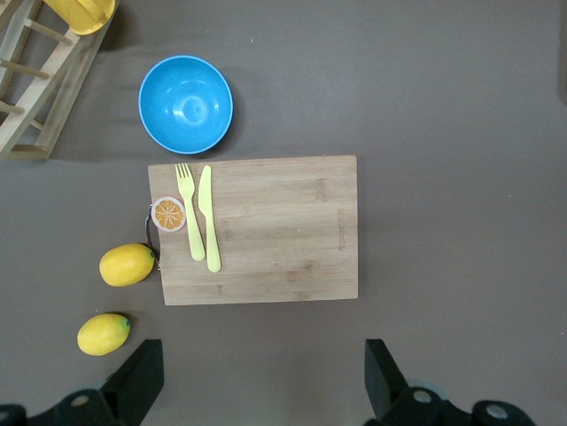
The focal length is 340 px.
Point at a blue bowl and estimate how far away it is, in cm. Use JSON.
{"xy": [184, 104], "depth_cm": 52.3}
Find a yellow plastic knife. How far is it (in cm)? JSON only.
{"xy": [210, 217], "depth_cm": 55.2}
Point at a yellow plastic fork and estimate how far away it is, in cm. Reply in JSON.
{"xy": [190, 212], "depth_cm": 54.8}
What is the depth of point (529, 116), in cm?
53.4
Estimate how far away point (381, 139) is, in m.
0.543
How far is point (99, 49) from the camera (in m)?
0.522
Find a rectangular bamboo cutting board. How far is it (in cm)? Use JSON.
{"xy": [267, 231], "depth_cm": 55.9}
